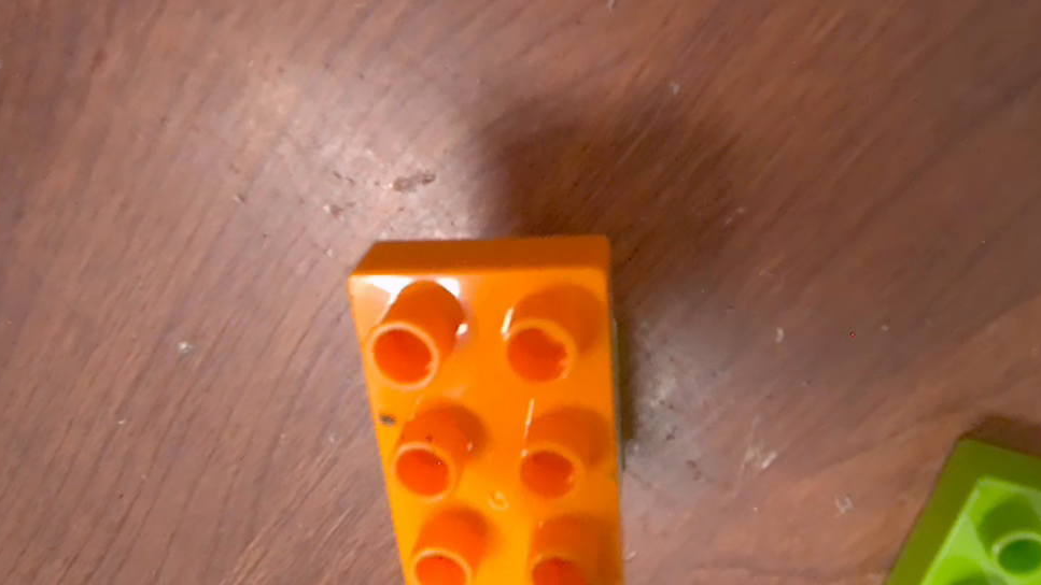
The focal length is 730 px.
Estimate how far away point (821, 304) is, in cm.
11.5
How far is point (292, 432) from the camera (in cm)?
13.9
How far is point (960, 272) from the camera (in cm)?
11.0
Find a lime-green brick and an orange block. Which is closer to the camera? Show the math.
Lime-green brick: at (1035, 552), depth ≈ 11.3 cm
Orange block: at (481, 318), depth ≈ 9.1 cm
Compare the depths: 9.1 < 11.3
Closer to the camera: orange block
